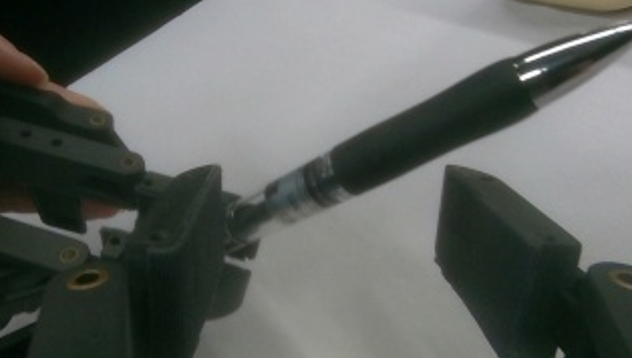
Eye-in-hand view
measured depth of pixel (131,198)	13.9 centimetres.
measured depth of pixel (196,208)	8.0 centimetres.
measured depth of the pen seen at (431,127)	8.1 centimetres.
